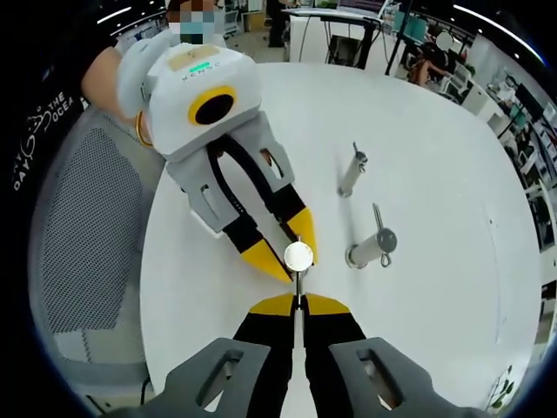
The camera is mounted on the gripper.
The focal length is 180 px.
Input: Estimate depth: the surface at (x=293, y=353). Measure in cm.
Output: The range from the camera to the surface at (x=293, y=353) is 13.8 cm.
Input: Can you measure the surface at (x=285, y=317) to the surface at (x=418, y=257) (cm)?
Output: The surface at (x=285, y=317) and the surface at (x=418, y=257) sit about 18.5 cm from each other.
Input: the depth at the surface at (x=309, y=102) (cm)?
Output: The depth at the surface at (x=309, y=102) is 28.6 cm.
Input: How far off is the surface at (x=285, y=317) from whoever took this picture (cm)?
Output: The surface at (x=285, y=317) is at a depth of 7.6 cm.
